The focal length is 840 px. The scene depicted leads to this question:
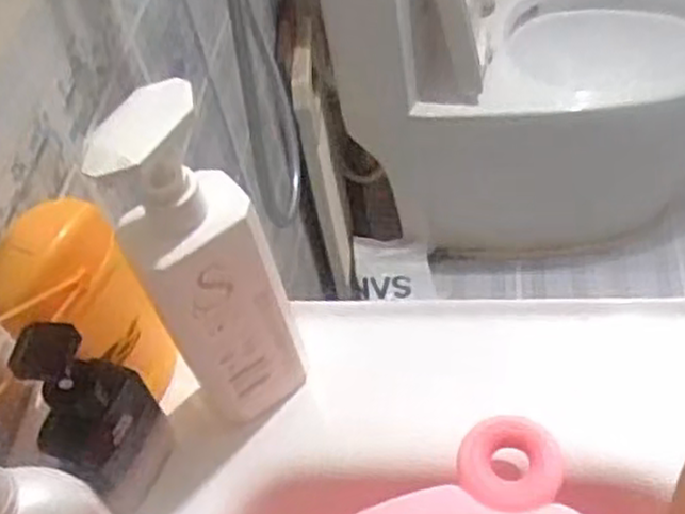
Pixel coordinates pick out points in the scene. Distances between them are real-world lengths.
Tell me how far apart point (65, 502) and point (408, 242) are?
1.205 metres

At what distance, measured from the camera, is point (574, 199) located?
1.498m

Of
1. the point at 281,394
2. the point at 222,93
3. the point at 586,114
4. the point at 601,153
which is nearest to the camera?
the point at 281,394

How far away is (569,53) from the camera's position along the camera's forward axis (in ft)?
4.702

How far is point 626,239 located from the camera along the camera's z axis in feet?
5.236

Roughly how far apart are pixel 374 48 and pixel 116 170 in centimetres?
92.6

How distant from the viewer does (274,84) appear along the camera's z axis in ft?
3.538

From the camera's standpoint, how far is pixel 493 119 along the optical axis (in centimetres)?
127.0

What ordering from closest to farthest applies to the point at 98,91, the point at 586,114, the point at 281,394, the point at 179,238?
the point at 179,238
the point at 281,394
the point at 98,91
the point at 586,114

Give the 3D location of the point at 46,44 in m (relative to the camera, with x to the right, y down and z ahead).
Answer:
(-0.203, -0.146, 0.585)

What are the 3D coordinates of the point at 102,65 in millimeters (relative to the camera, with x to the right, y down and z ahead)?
(-192, -153, 680)

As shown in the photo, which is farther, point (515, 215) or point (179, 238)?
point (515, 215)

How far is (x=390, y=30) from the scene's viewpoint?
122.8 cm

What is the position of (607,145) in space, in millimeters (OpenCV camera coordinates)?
(432, -181, 1342)

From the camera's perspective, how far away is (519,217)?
152.4cm

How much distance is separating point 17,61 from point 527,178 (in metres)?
1.031

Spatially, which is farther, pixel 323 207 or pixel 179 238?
pixel 323 207

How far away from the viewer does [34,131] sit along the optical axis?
57.6 centimetres

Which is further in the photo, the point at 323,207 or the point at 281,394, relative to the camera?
the point at 323,207

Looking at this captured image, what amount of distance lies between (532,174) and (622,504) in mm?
953

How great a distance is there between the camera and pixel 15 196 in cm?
55.5

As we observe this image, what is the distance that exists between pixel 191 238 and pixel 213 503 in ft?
0.642

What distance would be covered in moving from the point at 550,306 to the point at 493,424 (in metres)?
0.120
